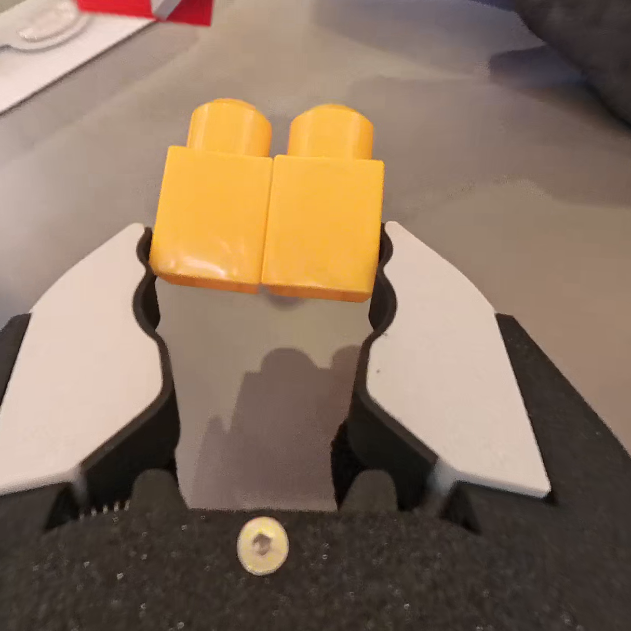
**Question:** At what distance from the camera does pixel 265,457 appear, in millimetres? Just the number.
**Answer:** 191

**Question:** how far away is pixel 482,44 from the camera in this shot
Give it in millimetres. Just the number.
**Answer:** 295

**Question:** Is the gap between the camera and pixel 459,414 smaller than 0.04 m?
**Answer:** No.

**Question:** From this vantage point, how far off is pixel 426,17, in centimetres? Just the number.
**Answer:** 31.3

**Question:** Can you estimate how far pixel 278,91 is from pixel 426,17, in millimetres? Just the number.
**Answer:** 138

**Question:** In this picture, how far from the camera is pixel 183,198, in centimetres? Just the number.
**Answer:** 11.0

